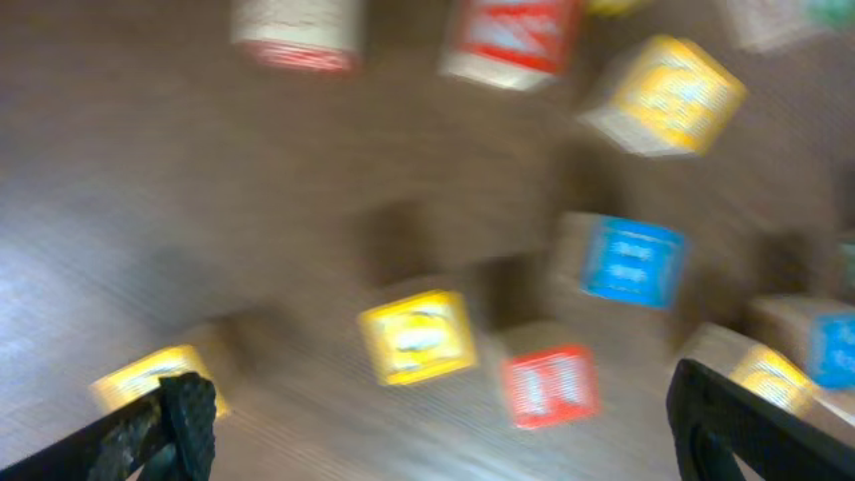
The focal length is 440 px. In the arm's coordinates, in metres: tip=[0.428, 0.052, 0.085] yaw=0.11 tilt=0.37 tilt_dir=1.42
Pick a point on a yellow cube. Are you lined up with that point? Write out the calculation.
Yellow cube: at (417, 333)
Spot straight below the gripper: (405, 310)
Error right in the image: about 0.005 m
Error up in the image: about -0.010 m
Image right, in the arm's axes = (cos(yaw), sin(yaw)) = (cos(0.11), sin(0.11)) = (0.994, 0.110)
Image up, in the arm's axes = (-sin(yaw), cos(yaw)) = (-0.110, 0.994)
Move = error right * image right + error up * image up = 0.005 * (0.994, 0.110) + (-0.010) * (-0.110, 0.994) = (0.006, -0.009) m
Target = tip + move = (0.428, 0.052) + (0.006, -0.009) = (0.434, 0.043) m
Distance to move = sqrt(0.006^2 + (-0.009)^2) = 0.011 m
Lined up (within 0.02 m)? 0.011 < 0.02, so yes
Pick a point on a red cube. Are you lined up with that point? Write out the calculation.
Red cube: at (548, 385)
Spot straight below the gripper: (405, 310)
Error right in the image: about 0.056 m
Error up in the image: about -0.030 m
Image right, in the arm's axes = (cos(yaw), sin(yaw)) = (cos(0.11), sin(0.11)) = (0.994, 0.110)
Image up, in the arm's axes = (-sin(yaw), cos(yaw)) = (-0.110, 0.994)
Move = error right * image right + error up * image up = 0.056 * (0.994, 0.110) + (-0.030) * (-0.110, 0.994) = (0.059, -0.024) m
Target = tip + move = (0.428, 0.052) + (0.059, -0.024) = (0.487, 0.028) m
Distance to move = sqrt(0.059^2 + (-0.024)^2) = 0.064 m
Lined up (within 0.02 m)? 0.064 >= 0.02, so no
